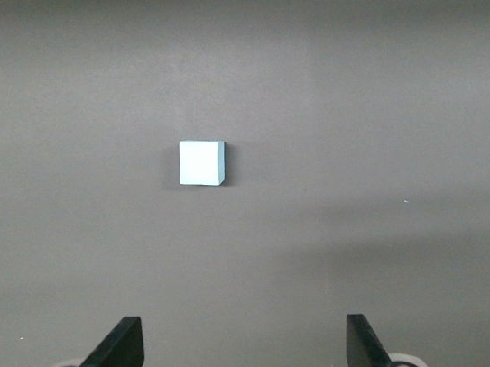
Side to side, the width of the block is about 6.4 cm.
